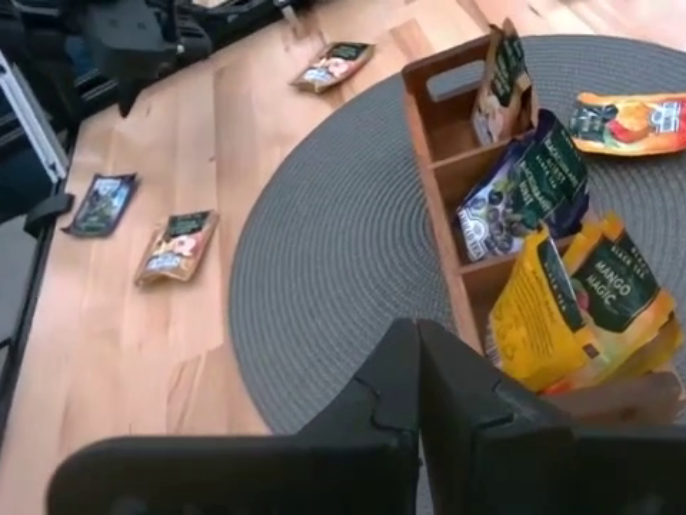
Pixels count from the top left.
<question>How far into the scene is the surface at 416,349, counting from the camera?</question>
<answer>about 9 centimetres</answer>
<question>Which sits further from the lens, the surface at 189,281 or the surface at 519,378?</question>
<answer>the surface at 189,281</answer>
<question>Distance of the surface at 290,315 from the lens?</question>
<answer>about 32 centimetres</answer>
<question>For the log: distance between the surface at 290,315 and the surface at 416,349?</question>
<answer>about 24 centimetres</answer>
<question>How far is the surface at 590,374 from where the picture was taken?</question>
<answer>about 17 centimetres</answer>
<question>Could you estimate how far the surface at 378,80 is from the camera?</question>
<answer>about 43 centimetres</answer>
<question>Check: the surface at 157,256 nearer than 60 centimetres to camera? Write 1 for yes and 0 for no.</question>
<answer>1</answer>
